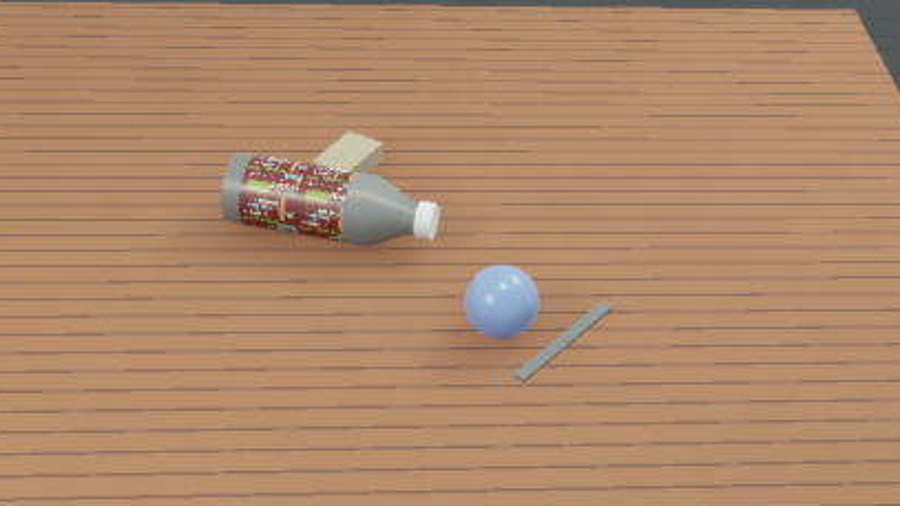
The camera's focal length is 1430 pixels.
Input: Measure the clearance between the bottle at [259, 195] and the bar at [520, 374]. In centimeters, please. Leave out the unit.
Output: 14
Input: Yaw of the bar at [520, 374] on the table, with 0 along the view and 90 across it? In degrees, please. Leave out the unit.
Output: 40
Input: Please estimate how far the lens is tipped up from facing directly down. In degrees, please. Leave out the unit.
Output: 53
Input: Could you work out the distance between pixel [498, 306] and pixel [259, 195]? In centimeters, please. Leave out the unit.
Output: 24
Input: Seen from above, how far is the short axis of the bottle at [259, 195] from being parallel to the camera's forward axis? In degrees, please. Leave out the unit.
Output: 15
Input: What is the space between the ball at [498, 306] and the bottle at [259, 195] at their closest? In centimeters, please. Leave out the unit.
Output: 8
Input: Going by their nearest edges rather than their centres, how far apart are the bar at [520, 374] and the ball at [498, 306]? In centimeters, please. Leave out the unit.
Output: 2
